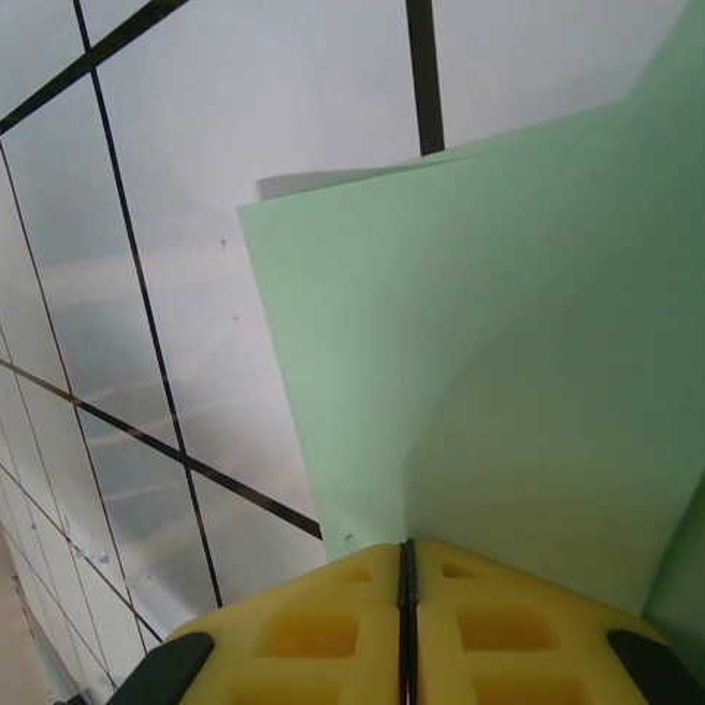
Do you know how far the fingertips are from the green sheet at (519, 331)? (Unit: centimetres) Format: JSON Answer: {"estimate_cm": 4.7}
